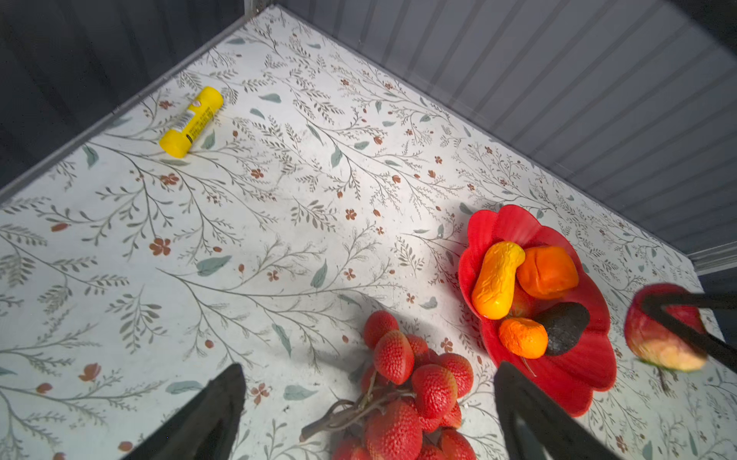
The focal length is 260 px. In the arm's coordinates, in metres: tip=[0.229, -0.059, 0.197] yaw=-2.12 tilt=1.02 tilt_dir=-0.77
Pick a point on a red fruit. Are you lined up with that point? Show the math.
Red fruit: pixel (657, 334)
Spot straight below the gripper: (300, 385)
Gap right in the picture ≈ 0.290 m
Gap up in the picture ≈ 0.033 m
Picture right, in the arm's axes = (cos(yaw), sin(yaw)) = (cos(-2.12), sin(-2.12)) = (-0.522, -0.853)
Picture up, in the arm's axes = (-sin(yaw), cos(yaw)) = (0.853, -0.522)
Move = gap right × picture right + gap up × picture up = 0.290 × (-0.522, -0.853) + 0.033 × (0.853, -0.522) = (-0.123, -0.265) m
Goal = tip + move = (0.229, -0.059) + (-0.123, -0.265) = (0.106, -0.324) m
Distance to move = √((-0.123)² + (-0.265)²) = 0.292 m
Lined up (within 0.02 m)? 0.292 ≥ 0.02, so no
